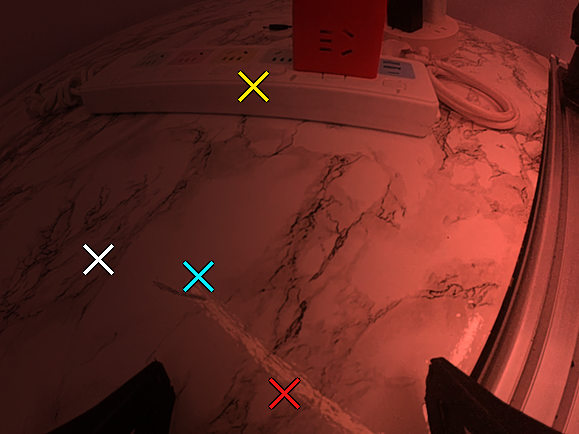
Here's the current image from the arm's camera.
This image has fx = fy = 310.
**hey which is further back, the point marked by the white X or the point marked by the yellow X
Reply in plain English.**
The point marked by the yellow X, it's more distant.

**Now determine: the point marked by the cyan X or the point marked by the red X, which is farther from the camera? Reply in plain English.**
The point marked by the cyan X is farther.

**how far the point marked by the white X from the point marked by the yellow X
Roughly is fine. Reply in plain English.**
Straight line: 0.15 m.

